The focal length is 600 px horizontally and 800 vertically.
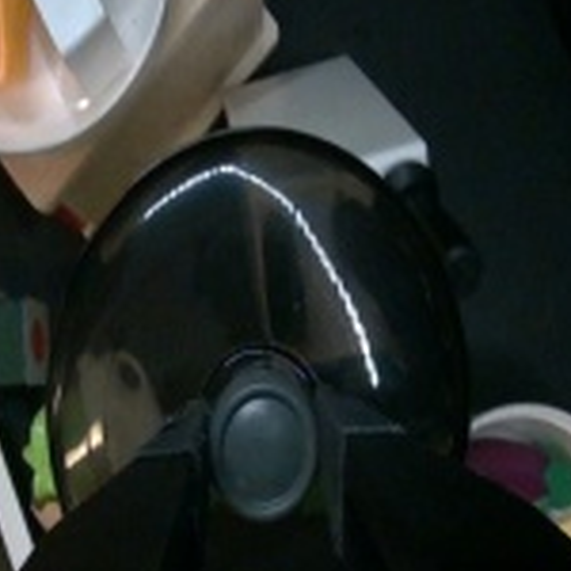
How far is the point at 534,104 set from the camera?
15.10 inches

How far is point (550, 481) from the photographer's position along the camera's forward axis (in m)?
0.325

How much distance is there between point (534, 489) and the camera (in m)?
0.322

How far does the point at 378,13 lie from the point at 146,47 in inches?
7.63

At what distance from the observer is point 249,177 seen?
150 millimetres

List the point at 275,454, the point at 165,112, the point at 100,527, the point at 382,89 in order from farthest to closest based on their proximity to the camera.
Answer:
the point at 382,89
the point at 165,112
the point at 275,454
the point at 100,527

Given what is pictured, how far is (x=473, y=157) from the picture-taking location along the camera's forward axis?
379 mm

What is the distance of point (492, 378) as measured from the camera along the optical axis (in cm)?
36.4

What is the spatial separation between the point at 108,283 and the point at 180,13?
0.143 metres

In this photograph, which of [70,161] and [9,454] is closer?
[70,161]

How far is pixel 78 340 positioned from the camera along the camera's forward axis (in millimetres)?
150

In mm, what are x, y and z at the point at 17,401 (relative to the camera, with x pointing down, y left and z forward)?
(52, 162, 345)

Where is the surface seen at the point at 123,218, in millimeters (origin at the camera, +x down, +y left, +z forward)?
(-13, 41, 151)

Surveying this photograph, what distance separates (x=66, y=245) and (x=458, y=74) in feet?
0.829

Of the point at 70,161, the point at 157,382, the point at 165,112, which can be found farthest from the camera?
the point at 165,112

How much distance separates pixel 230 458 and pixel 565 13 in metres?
0.350

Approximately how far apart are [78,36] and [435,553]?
0.193 meters

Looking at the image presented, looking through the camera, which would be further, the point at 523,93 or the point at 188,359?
the point at 523,93

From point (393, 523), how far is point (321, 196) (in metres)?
0.076

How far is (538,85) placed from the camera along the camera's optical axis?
1.262ft

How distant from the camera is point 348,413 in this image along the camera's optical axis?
12.7 cm

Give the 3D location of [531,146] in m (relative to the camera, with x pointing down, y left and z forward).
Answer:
(-0.061, -0.146, 0.381)
